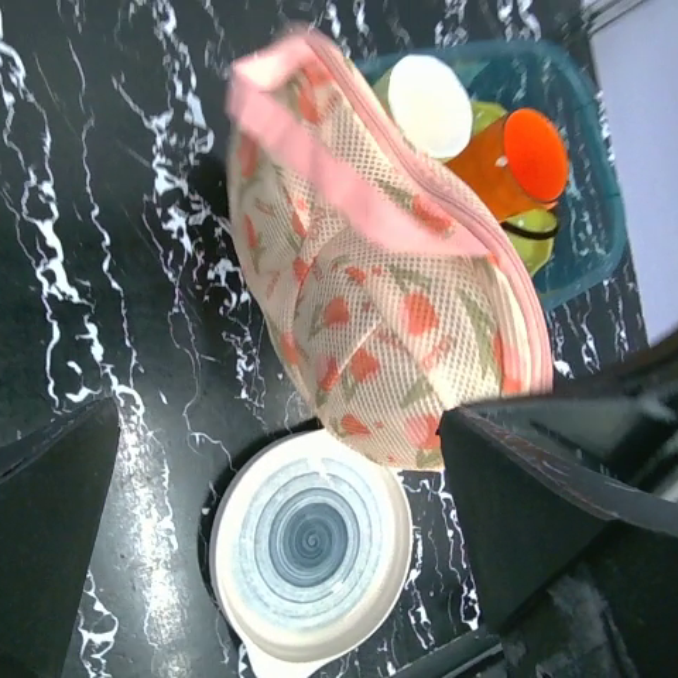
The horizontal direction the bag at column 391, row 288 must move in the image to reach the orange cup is right.
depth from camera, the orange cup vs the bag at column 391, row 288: farther
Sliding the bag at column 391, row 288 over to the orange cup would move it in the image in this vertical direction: up.
